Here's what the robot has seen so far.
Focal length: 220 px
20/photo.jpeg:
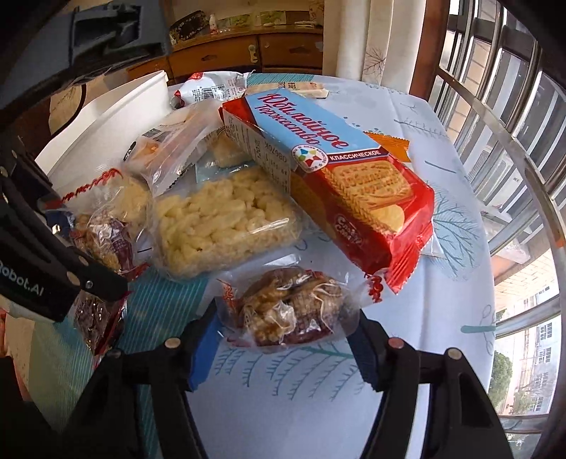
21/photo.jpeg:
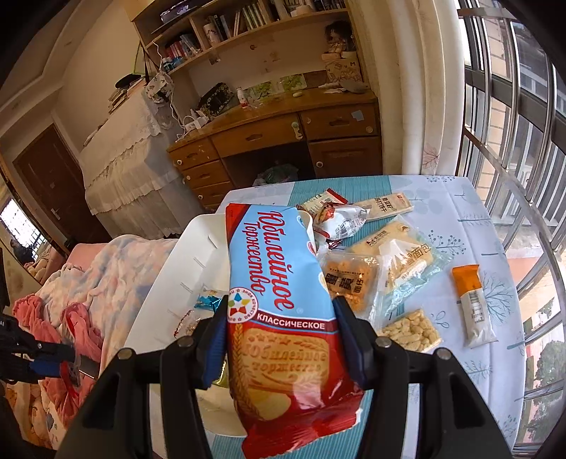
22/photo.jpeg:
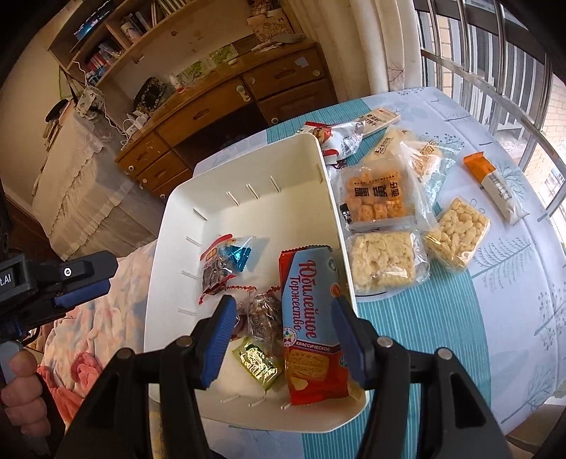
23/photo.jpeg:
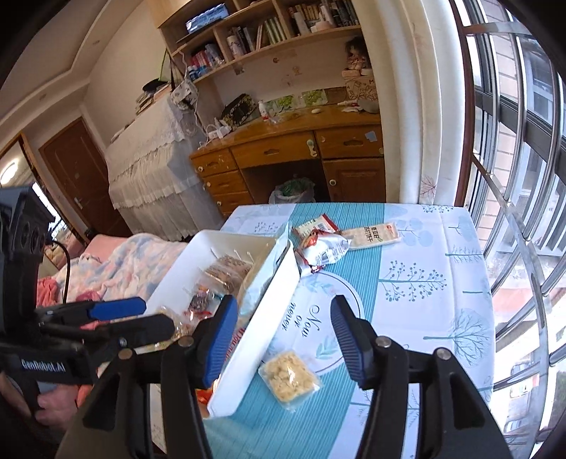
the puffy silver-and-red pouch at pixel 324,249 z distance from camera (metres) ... 0.376
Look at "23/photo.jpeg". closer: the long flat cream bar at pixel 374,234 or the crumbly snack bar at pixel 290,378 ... crumbly snack bar
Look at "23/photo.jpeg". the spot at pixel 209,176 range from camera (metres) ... 1.324
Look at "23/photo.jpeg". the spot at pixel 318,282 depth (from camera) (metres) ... 0.390
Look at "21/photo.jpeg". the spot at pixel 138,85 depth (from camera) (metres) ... 0.885
